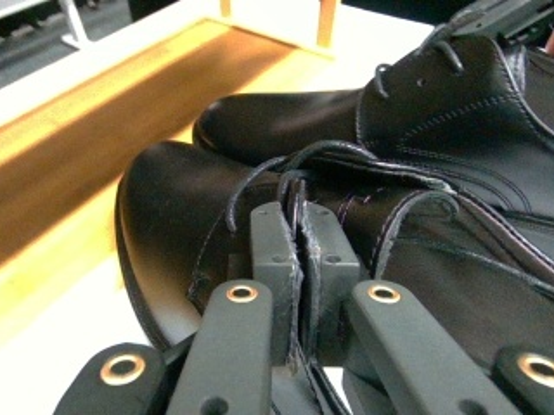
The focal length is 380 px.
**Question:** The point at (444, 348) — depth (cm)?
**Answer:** 6.0 cm

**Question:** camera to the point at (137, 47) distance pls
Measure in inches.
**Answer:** 16.3 in

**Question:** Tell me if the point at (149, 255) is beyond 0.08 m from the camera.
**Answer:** Yep

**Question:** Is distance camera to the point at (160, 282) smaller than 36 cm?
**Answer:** Yep

